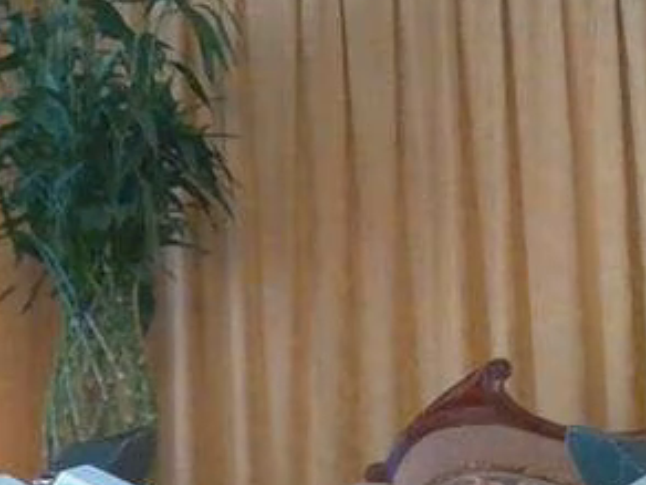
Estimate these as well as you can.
**From where this photo was taken, how far away is the spot at pixel (616, 224)?**
265 cm

**Which is nearer to the camera, would you say: the spot at pixel (554, 269) or the spot at pixel (140, 240)?**
the spot at pixel (140, 240)

**Let me know how far beyond the spot at pixel (191, 136) the spot at pixel (445, 78) sits along the viewing direction.**
51 cm

**Does the spot at pixel (368, 457) fall at a range of less than 500 cm from the camera?**
yes

